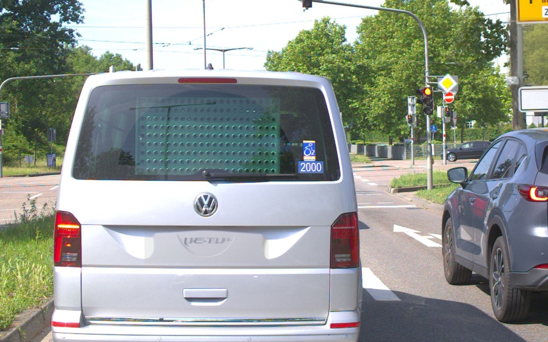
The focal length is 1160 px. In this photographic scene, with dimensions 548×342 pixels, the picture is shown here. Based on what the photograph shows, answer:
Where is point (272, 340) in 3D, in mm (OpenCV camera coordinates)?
(-8, 926, 6407)

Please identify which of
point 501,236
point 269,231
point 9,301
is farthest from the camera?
point 501,236

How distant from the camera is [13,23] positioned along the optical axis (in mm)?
75881

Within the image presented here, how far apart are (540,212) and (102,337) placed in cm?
406

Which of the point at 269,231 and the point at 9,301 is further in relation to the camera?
the point at 9,301

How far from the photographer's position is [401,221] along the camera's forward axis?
23.0 metres

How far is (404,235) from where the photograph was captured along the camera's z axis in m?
19.4

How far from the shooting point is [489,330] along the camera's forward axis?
378 inches

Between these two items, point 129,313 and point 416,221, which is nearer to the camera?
point 129,313

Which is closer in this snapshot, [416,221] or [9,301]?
[9,301]

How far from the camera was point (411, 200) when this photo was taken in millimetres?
31077

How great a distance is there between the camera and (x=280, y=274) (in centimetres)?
647

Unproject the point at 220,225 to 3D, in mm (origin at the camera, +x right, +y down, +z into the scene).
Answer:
(-306, 310, 6679)

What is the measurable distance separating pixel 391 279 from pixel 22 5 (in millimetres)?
68396

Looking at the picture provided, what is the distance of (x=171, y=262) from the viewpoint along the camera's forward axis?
21.1 feet

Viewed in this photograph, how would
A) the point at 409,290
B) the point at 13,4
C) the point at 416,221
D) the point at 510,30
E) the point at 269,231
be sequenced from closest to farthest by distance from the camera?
the point at 269,231 < the point at 409,290 < the point at 416,221 < the point at 510,30 < the point at 13,4

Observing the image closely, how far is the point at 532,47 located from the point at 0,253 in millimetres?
13988

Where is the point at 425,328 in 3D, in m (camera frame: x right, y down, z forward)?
(1.25, 1.30, 9.60)

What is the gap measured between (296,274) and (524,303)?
345cm

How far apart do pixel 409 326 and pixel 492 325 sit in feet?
2.67

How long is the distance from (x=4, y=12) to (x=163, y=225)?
238ft

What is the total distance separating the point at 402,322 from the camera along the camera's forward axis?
9996mm

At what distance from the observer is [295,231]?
6.46 m
